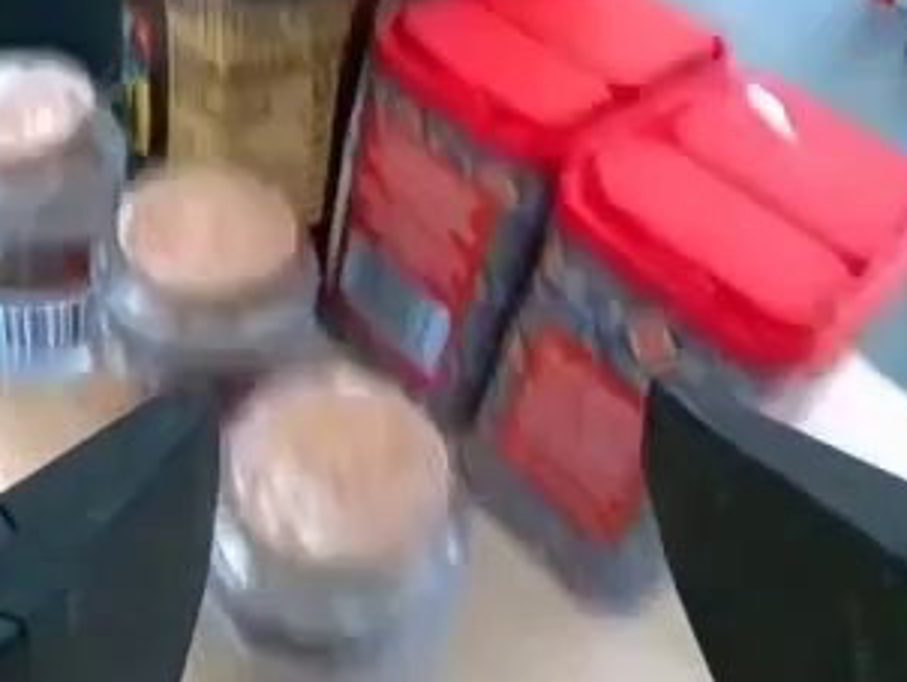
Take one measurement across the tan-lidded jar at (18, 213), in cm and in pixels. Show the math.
True size ≈ 6.4 cm
Opposite edges: (18, 52), (18, 377)
Size in pixels = 377 − 52 = 325 px
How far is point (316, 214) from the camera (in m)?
0.197
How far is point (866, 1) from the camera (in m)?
2.532
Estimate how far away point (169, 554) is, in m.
0.083
